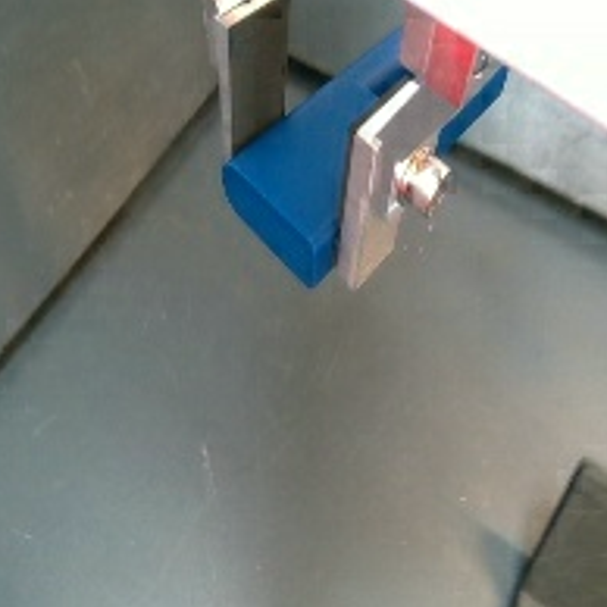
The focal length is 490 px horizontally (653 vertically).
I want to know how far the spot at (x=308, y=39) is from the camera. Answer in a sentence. The distance between the lens and the spot at (x=308, y=39) is 28.2 centimeters.
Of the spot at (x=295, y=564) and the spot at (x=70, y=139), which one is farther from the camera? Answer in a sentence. As for the spot at (x=70, y=139) and the spot at (x=295, y=564), the farther away is the spot at (x=70, y=139).
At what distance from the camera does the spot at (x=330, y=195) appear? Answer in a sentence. In this image, the depth of the spot at (x=330, y=195) is roughly 14.1 centimeters.
